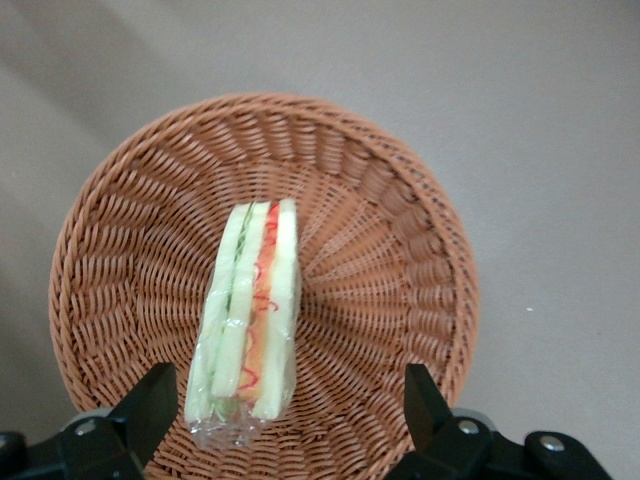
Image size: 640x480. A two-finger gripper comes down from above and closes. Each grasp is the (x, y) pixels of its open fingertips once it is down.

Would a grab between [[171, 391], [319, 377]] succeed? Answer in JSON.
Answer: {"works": true}

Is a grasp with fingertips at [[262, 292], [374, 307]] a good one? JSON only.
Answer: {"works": false, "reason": "finger_hits_object"}

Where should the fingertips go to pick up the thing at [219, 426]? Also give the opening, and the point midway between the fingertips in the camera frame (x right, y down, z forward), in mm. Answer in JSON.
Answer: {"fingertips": [[185, 338], [303, 359]], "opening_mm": 67, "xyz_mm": [-44, 58, 217]}

